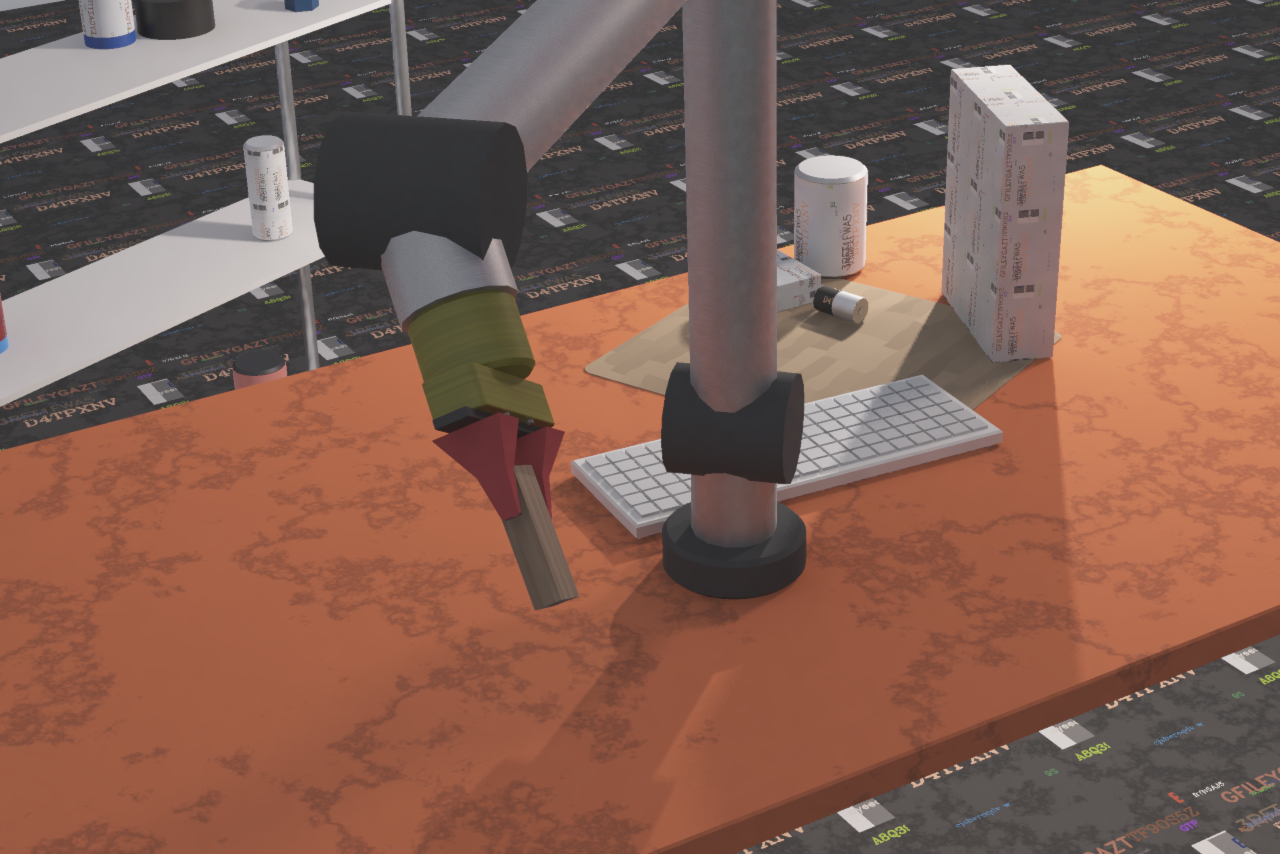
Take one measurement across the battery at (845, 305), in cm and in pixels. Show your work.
True size ≈ 5.7 cm
Edges: (814, 295), (867, 312)
Size in the image = √((867 − 814)² + (312 − 295)²) = 56 px
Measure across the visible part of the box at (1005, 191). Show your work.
True size ≈ 28.5 cm
Edges: (998, 361), (1011, 66)
Size in the image = √((1011 − 998)² + (361 − 66)²) = 295 px
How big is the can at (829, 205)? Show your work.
True size ≈ 12.4 cm
Edges: (828, 278), (831, 156)
Size in the image = √((831 − 828)² + (278 − 156)²) = 122 px
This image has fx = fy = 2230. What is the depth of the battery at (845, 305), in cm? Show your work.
Distance from the camera = focal length × true size ÷ size in the image = 2230 × 5.7 ÷ 56 = 227.0 cm
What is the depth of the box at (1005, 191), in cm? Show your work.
Distance from the camera = focal length × true size ÷ size in the image = 2230 × 28.5 ÷ 295 = 215.4 cm
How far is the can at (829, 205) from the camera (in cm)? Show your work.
Distance from the camera = focal length × true size ÷ size in the image = 2230 × 12.4 ÷ 122 = 226.7 cm
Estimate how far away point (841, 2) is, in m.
6.050
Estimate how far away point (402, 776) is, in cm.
154.4
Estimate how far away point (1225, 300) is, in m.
2.226
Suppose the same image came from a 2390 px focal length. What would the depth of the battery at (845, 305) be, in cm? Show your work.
Distance from the camera = focal length × true size ÷ size in the image = 2390 × 5.7 ÷ 56 = 243.3 cm
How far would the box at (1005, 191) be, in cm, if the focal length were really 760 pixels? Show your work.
Distance from the camera = focal length × true size ÷ size in the image = 760 × 28.5 ÷ 295 = 73.4 cm
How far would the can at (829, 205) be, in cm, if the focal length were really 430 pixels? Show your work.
Distance from the camera = focal length × true size ÷ size in the image = 430 × 12.4 ÷ 122 = 43.7 cm
